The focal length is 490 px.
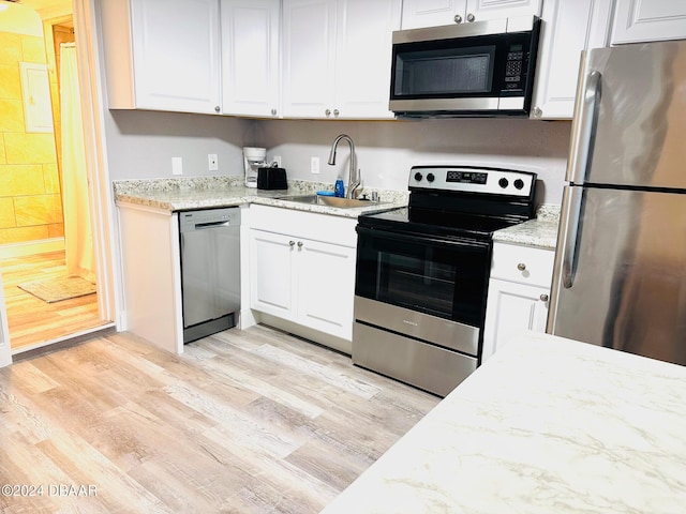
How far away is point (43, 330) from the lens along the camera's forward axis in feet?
9.96

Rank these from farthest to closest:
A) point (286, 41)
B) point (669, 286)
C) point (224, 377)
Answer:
point (286, 41)
point (224, 377)
point (669, 286)

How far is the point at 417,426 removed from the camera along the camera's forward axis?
68 cm

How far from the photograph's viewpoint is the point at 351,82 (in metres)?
2.86

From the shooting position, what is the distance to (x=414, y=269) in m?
2.41

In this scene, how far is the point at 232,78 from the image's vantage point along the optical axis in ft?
10.3

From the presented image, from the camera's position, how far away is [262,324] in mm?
3373

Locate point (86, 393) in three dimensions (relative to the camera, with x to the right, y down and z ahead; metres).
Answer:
(-1.27, 0.68, 2.41)

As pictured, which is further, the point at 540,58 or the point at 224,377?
the point at 224,377

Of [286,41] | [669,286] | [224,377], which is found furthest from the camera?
[286,41]

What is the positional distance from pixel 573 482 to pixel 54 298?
3.91 m

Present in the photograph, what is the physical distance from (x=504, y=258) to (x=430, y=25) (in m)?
1.27

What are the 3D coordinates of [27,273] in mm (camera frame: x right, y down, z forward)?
(-2761, 145, 4250)

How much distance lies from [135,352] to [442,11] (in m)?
2.54

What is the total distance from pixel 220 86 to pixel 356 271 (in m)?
1.55

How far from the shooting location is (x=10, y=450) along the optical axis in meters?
1.96

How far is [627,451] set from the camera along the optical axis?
2.09ft

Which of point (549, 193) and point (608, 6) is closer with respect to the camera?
point (608, 6)

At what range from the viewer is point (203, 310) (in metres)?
2.98

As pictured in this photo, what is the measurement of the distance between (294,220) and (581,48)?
66.5 inches

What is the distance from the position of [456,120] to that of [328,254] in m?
1.07

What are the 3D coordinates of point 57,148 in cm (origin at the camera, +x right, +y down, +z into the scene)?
(-270, -103, 459)

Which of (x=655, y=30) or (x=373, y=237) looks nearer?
(x=655, y=30)
